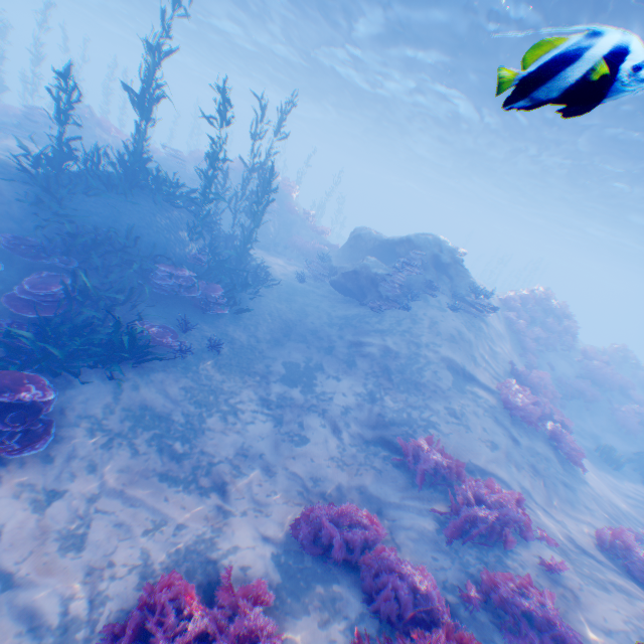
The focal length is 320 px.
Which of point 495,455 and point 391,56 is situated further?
point 391,56

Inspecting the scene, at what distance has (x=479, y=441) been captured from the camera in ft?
29.9

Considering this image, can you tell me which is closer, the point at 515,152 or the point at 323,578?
the point at 323,578

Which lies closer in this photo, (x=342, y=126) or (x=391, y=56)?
(x=391, y=56)

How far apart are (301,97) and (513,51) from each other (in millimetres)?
26793

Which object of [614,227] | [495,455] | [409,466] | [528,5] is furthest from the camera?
[614,227]

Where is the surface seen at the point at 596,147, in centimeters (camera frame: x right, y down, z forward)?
(1569, -999, 1842)

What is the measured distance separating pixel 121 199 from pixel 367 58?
60.3 feet

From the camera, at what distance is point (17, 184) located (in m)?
8.70

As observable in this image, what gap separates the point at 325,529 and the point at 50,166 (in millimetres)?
11705

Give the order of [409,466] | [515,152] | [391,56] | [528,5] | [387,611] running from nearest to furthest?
[387,611], [409,466], [528,5], [391,56], [515,152]

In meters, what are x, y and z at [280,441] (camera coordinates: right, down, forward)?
(-1.03, 2.95, 7.97)

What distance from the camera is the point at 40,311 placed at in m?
7.27

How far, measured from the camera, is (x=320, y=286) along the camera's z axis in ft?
53.2

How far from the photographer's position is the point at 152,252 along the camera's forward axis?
397 inches

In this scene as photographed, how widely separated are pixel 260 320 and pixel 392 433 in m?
5.71

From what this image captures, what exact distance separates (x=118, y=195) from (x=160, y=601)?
10.6 m

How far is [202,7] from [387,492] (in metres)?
32.3

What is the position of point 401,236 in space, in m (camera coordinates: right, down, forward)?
(3.75, -3.99, 15.11)

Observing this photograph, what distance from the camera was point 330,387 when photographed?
9.73 m

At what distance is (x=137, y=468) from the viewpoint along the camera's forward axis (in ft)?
21.0

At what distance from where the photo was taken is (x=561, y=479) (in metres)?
9.29

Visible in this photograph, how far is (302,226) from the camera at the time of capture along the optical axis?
22.6 m
